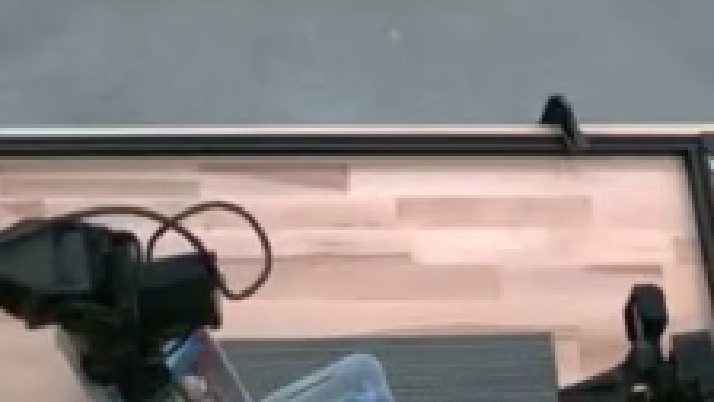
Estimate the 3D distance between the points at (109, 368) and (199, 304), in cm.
12.3
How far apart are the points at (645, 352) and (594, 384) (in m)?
0.052
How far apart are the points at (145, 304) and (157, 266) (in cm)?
3.2
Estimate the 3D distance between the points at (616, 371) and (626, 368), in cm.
0.9
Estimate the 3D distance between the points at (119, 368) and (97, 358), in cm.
3.1
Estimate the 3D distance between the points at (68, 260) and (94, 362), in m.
0.137
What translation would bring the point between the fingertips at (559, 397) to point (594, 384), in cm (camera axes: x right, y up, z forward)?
2.8, 1.2, -0.9
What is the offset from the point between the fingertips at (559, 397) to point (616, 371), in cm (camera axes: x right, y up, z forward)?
4.8, 2.3, -1.0
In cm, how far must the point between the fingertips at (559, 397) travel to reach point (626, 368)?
6.2
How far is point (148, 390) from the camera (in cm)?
89.0
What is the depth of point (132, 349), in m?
0.866
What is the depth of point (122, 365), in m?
0.874
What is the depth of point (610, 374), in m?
0.887
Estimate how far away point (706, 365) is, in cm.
81.0
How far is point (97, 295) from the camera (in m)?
0.754
